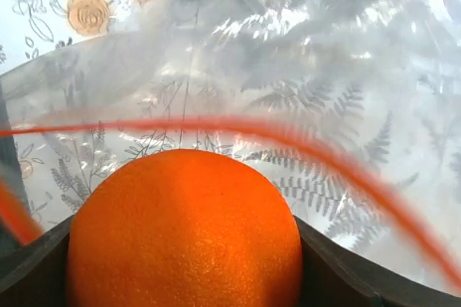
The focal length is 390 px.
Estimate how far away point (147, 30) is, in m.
0.244
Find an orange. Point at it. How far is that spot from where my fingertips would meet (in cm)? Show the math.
Where the fingertips would meet: pixel (185, 224), depth ≈ 14.9 cm
Orange: pixel (185, 256), depth ≈ 9.6 cm
Forward = object depth - fingertip depth = 9.6 - 14.9 = -5.3 cm
Right of the fingertips ≈ 0.0 cm
Down from the fingertips ≈ 0.1 cm
Total distance = √(forward² + right² + down²) = √((-5.3)² + 0.0² + 0.1²) = 5.3 cm
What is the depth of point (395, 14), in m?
0.263
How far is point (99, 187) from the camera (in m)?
0.118
